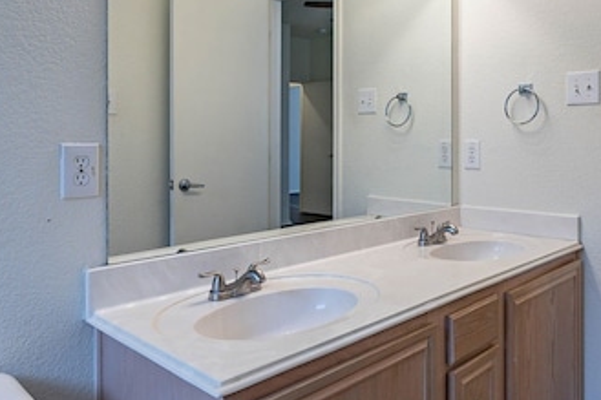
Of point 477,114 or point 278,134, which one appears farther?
point 477,114

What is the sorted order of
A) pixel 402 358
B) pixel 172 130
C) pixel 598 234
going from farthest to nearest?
1. pixel 598 234
2. pixel 172 130
3. pixel 402 358

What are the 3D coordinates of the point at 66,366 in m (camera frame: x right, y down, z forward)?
(-0.50, 0.35, 1.32)

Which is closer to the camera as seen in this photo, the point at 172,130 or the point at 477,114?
the point at 172,130

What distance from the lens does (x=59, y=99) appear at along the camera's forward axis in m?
1.24

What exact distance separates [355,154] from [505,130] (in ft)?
2.02

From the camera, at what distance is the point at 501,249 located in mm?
1928

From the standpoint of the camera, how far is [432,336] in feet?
4.28

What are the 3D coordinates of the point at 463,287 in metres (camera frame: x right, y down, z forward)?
(0.43, 0.23, 1.39)

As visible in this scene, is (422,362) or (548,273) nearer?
(422,362)

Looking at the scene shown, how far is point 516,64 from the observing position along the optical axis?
1.95m

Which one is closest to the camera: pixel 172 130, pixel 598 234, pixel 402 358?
pixel 402 358

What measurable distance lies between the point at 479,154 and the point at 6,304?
1646mm

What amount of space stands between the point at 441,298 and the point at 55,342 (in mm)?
868

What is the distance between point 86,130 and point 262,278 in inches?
21.9

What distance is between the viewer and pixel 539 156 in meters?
1.92

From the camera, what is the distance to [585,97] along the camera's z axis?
176 cm

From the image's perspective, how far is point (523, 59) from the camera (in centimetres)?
193

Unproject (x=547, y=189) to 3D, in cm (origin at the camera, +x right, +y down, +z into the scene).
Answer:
(93, -4, 192)

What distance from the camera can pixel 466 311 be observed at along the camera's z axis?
1.40 m

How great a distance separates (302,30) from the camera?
1.76 m

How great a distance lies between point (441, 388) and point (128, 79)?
3.54 feet

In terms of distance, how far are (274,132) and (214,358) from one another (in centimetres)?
87
